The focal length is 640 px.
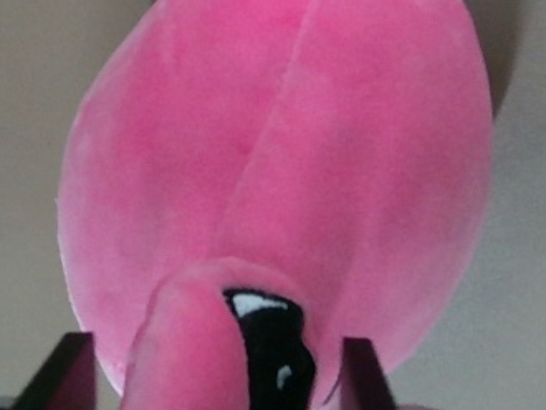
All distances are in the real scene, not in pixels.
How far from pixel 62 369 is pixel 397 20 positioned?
0.117 meters

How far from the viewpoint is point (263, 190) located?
0.145 meters

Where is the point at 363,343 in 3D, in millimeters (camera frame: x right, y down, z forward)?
(21, 32, 156)

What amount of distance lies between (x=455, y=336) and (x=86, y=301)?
171mm

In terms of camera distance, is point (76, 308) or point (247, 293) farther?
point (76, 308)

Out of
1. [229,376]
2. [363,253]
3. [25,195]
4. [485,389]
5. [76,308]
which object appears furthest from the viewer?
[25,195]

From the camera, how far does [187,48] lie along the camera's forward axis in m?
0.164

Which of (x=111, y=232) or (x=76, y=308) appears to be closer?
(x=111, y=232)

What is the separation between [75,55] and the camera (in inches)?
11.15

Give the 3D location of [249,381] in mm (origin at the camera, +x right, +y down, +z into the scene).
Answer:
(-5, 37, 138)

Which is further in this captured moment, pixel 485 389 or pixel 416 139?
pixel 485 389

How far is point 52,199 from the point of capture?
0.337 m

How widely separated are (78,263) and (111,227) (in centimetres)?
2.1

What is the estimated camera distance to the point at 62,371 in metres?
0.141

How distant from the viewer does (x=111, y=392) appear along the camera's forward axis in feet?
1.339

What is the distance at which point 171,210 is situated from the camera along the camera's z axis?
0.153 m

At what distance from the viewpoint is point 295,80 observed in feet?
0.503

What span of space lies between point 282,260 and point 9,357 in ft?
1.148

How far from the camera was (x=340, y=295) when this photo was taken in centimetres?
15.2

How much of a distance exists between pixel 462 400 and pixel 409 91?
0.633 feet

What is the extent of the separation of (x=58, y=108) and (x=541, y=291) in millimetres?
228

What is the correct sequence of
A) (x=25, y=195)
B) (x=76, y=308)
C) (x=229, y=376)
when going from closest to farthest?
(x=229, y=376) < (x=76, y=308) < (x=25, y=195)

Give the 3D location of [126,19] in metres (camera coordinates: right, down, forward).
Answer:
(-0.062, -0.079, 0.263)
